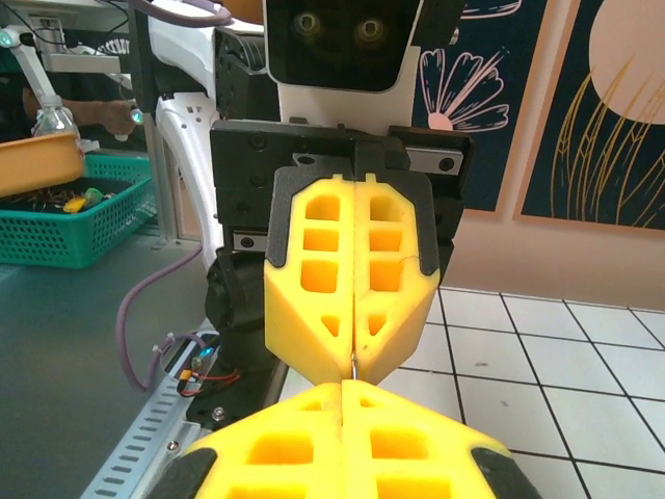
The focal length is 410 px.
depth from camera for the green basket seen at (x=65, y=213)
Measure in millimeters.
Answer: 606 mm
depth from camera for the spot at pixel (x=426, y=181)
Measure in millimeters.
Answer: 135 mm
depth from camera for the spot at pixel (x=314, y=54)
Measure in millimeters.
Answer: 120 mm
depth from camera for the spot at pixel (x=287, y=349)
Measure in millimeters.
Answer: 120 mm
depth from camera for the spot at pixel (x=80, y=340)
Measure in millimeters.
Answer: 509 mm
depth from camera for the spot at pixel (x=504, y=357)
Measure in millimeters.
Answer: 527 mm
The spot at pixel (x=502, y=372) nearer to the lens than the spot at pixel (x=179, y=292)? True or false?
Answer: true
